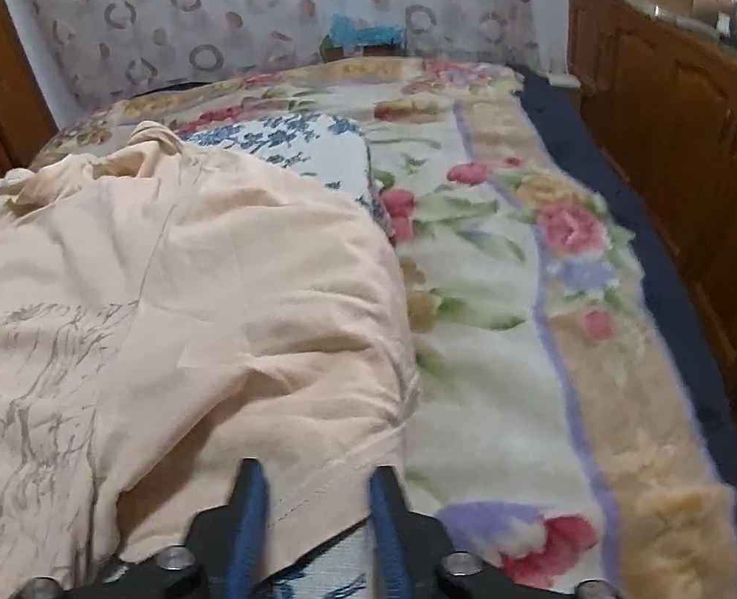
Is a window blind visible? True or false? false
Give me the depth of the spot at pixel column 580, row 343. about 0.491 metres
